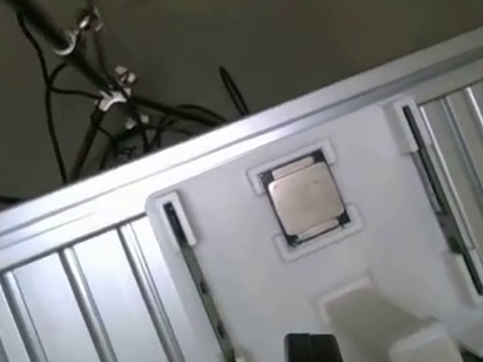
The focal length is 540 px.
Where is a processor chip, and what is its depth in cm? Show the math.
Position in the image: (302, 189)
Edges: (290, 162), (320, 234)
Size in pixels = √((320 - 290)² + (234 - 162)²) = 78 px
Real size ≈ 5.0 cm
Depth = focal length × real size / size in pixels = 540 × 5.0 / 78 = 34.6 cm
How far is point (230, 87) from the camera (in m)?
1.215
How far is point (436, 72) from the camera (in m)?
0.396
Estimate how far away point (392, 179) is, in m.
0.372
